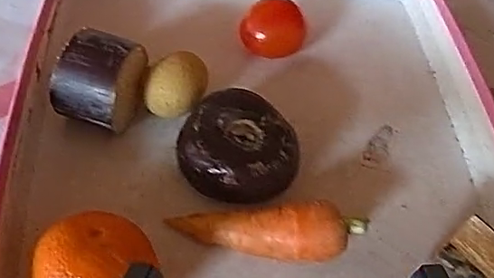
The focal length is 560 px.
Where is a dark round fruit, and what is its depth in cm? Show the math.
Location: (235, 145)
Opposite edges: (193, 107), (279, 193)
Span in the image = √((279 − 193)² + (193 − 107)²) = 122 px
Actual span ≈ 4.3 cm
Depth = focal length × actual span / span in the image = 560 × 4.3 / 122 = 19.7 cm
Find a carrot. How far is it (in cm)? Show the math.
Location: (300, 231)
Opposite edges: (176, 230), (364, 230)
Span in the image = 364 − 176 = 188 px
Actual span ≈ 6.4 cm
Depth = focal length × actual span / span in the image = 560 × 6.4 / 188 = 19.1 cm
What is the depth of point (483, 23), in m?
0.313
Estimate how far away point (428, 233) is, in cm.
20.7
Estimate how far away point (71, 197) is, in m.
0.189
